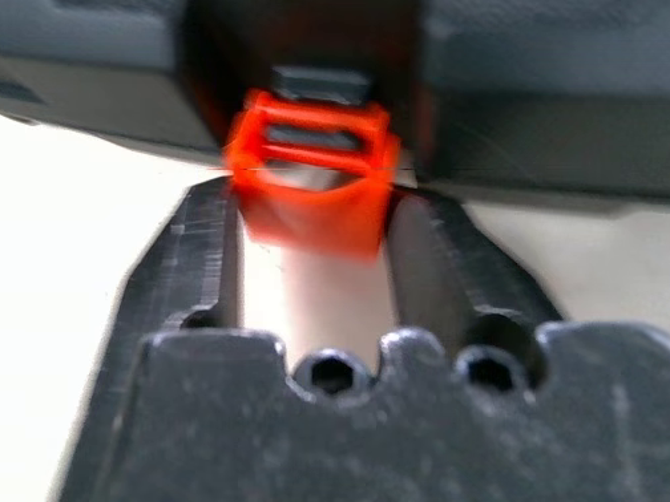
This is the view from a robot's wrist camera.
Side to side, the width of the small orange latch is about 26 mm.
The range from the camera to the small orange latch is 88 mm.
